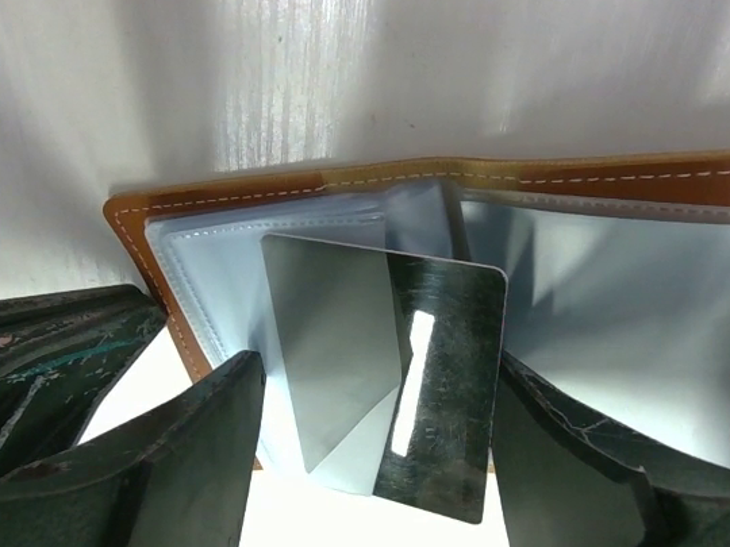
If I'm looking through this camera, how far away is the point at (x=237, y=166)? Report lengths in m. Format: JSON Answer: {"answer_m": 0.133}
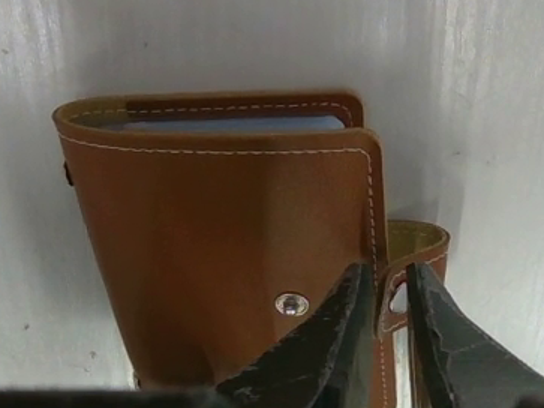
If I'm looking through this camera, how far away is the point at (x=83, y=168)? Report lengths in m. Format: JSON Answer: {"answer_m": 0.157}
